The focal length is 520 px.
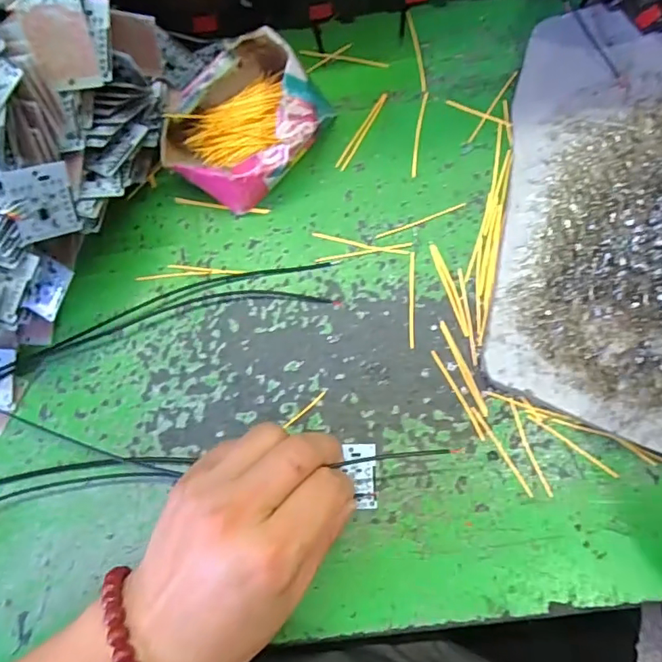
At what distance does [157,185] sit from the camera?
300 millimetres

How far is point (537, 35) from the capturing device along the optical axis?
29.4 cm

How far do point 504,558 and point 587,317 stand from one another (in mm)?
128

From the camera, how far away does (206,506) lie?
21.2 cm

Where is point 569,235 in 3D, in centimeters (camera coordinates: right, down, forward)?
(12.5, -5.0, 27.5)

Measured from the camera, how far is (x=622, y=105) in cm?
28.7

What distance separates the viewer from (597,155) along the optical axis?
11.08 inches

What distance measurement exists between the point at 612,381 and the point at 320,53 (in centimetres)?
24.3

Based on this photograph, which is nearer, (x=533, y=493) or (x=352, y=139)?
(x=533, y=493)

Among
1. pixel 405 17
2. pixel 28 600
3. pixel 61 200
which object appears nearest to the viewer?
pixel 61 200

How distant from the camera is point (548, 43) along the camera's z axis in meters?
0.292

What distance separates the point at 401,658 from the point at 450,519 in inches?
3.70

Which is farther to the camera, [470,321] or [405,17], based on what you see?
[405,17]

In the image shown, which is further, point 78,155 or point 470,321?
point 470,321

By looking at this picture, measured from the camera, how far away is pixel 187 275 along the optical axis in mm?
289

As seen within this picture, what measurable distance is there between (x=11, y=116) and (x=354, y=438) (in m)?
0.213

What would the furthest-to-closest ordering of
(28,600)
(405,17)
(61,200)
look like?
(405,17) > (28,600) > (61,200)

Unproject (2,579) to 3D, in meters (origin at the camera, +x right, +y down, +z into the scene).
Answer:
(-0.166, 0.126, 0.265)

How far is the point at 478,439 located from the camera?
0.271m

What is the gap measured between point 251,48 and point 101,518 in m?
0.267

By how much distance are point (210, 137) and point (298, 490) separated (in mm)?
197

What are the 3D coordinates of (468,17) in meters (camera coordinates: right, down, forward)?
(0.082, -0.187, 0.313)

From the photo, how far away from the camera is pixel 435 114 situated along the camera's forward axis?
0.989ft
